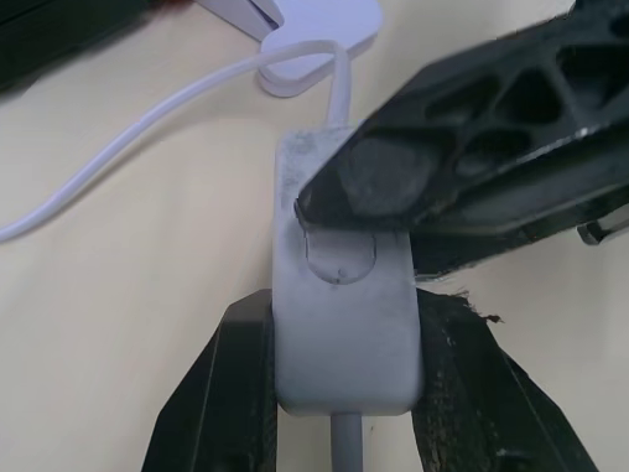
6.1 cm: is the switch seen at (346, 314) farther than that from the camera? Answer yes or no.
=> yes
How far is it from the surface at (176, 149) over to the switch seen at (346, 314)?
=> 16.2 cm
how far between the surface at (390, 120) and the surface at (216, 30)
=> 22.2 cm
